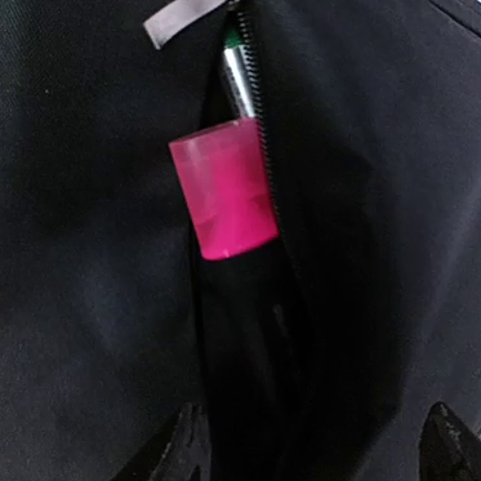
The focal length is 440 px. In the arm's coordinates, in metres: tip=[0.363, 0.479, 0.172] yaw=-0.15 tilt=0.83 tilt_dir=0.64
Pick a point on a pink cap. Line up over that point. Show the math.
Pink cap: at (218, 160)
Going straight down, the gripper lands at: (220, 380)
Offset right in the image ≈ -0.009 m
Offset up in the image ≈ 0.066 m
Image right, in the arm's axes = (cos(yaw), sin(yaw)) = (cos(-0.15), sin(-0.15)) = (0.989, -0.149)
Image up, in the arm's axes = (-sin(yaw), cos(yaw)) = (0.149, 0.989)
Move = offset right × image right + offset up × image up = -0.009 × (0.989, -0.149) + 0.066 × (0.149, 0.989) = (0.001, 0.067) m
Target = tip + move = (0.363, 0.479) + (0.001, 0.067) = (0.364, 0.546) m
Distance to move = √(0.001² + 0.067²) = 0.067 m
Lined up before the move (within 0.02 m)? 0.067 ≥ 0.02, so no
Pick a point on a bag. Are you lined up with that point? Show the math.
Bag: at (63, 330)
Going straight down, the gripper lands at: (220, 380)
Offset right in the image ≈ -0.049 m
Offset up in the image ≈ 0.019 m
Image right, in the arm's axes = (cos(yaw), sin(yaw)) = (cos(-0.15), sin(-0.15)) = (0.989, -0.149)
Image up, in the arm's axes = (-sin(yaw), cos(yaw)) = (0.149, 0.989)
Move = offset right × image right + offset up × image up = -0.049 × (0.989, -0.149) + 0.019 × (0.149, 0.989) = (-0.046, 0.026) m
Target = tip + move = (0.363, 0.479) + (-0.046, 0.026) = (0.317, 0.505) m
Distance to move = √((-0.046)² + 0.026²) = 0.053 m
Lined up (within 0.02 m)? 0.053 ≥ 0.02, so no
